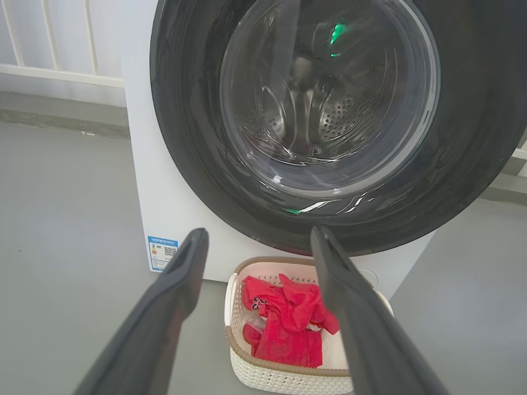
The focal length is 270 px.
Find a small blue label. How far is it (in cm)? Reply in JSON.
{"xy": [162, 246], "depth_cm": 59.4}
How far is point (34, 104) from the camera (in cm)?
122.2
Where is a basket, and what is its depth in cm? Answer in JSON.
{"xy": [265, 374], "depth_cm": 39.4}
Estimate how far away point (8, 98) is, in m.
1.24
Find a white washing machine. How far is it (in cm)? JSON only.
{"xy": [328, 113], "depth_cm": 44.8}
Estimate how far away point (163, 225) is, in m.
0.56
